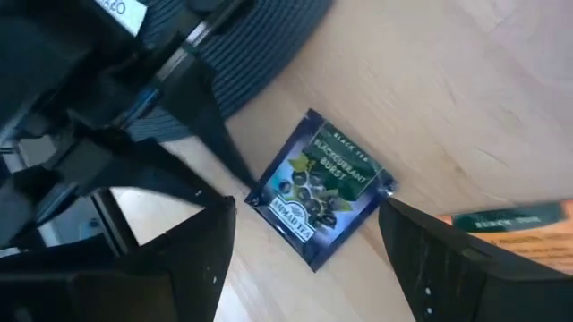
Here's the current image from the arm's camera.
Query: Of the dark blue tea sachet at (320, 186) and the spot at pixel (175, 60), which one is farther from the camera?
Result: The dark blue tea sachet at (320, 186)
Query: camera to the spot at pixel (169, 14) distance pls
Round it.
Result: 20 cm
Query: Could you work out the distance between the spot at pixel (310, 224) and the dark blue tea sachet at (320, 186)? Round it.
Result: 2 cm
Query: The spot at pixel (436, 261) closer than 12 cm to the lens? Answer yes or no.
Result: Yes
Query: Could you estimate how far the spot at pixel (476, 25) is from the camera? Round it.
Result: 13 cm
Query: does the spot at pixel (556, 209) sit further than 23 cm away from the lens
Answer yes or no.
Result: No
Query: How long would a straight line from the spot at pixel (376, 150) to the spot at pixel (476, 25) be? Round it.
Result: 7 cm
